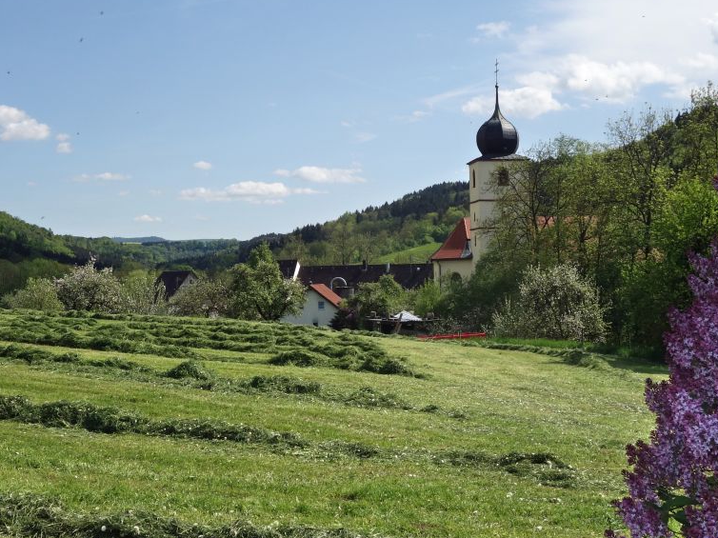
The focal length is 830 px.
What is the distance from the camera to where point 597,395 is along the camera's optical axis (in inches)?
1100

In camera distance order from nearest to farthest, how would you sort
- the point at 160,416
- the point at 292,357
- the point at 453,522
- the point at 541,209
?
1. the point at 453,522
2. the point at 160,416
3. the point at 292,357
4. the point at 541,209

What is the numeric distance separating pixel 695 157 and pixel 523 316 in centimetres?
1450

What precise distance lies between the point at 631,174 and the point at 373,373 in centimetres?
3216

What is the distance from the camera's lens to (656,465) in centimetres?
434

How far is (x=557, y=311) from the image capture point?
169 feet

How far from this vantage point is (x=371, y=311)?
79208 mm

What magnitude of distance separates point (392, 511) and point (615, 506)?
20.8 feet

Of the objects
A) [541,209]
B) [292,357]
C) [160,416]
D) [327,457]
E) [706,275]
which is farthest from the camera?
[541,209]

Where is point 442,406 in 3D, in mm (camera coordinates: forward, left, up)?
(22333, -2237, -3678)

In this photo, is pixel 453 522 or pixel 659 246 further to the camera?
pixel 659 246

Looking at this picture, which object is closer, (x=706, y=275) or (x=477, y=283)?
(x=706, y=275)

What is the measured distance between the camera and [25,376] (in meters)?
22.7

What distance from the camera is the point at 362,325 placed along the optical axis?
78.9 m

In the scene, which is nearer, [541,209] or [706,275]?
[706,275]

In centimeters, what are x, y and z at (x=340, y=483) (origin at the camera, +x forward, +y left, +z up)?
(1228, 27, -315)

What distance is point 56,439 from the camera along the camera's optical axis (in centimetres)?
1491

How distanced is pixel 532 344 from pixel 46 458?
36.4 metres

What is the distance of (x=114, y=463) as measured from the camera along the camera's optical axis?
13.1m

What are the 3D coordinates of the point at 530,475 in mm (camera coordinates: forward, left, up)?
(13420, -2770, -3329)

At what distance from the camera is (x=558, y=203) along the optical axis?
62.4 metres

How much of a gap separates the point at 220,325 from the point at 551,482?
30.9m

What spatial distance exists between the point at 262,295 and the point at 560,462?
56.8 m
